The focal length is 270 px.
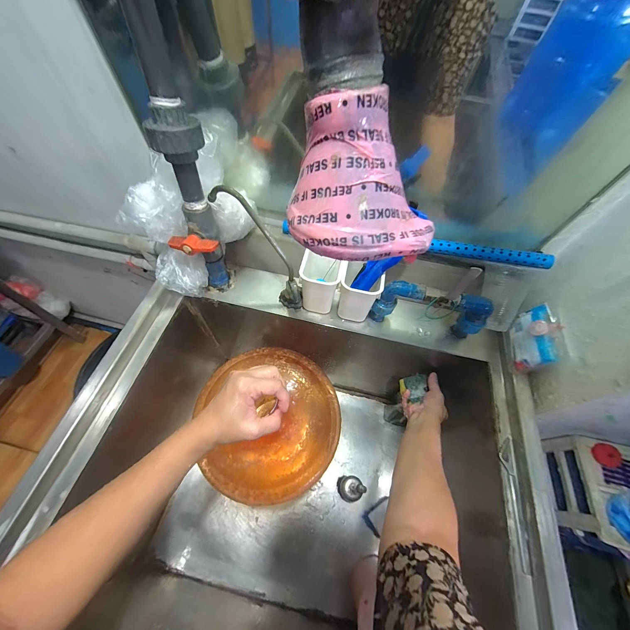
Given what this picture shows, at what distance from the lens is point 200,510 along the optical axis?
2.292 feet

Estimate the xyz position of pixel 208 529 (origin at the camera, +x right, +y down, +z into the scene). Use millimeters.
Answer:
(-267, 540, 680)

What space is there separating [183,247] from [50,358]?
4.912 ft

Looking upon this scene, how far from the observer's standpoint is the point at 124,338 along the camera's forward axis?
464mm

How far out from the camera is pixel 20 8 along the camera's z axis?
0.378m

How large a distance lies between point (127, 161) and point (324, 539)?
0.993 meters

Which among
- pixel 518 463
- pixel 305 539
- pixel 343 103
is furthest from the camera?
pixel 305 539

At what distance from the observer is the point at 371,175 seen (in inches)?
3.98

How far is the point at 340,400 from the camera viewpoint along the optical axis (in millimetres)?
844

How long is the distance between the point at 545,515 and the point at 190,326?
2.280ft

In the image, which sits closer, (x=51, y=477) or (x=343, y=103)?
(x=343, y=103)

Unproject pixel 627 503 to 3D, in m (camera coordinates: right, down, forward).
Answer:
(0.506, 0.306, 0.439)

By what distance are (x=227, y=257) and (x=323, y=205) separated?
53.3 centimetres

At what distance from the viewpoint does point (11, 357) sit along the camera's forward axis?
1.096 metres

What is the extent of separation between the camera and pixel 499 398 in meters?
0.483

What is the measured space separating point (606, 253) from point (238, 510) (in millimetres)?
920

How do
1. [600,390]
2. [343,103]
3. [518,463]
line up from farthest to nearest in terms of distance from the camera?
[518,463]
[600,390]
[343,103]

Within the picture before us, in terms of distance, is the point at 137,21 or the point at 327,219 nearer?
the point at 327,219

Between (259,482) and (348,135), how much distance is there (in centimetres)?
45.2

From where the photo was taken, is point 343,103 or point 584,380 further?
point 584,380

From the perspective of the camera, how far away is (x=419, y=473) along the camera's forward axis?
38.5 centimetres

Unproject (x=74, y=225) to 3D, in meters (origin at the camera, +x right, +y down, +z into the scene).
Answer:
(-0.684, -0.253, 0.769)

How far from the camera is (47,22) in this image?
392 mm
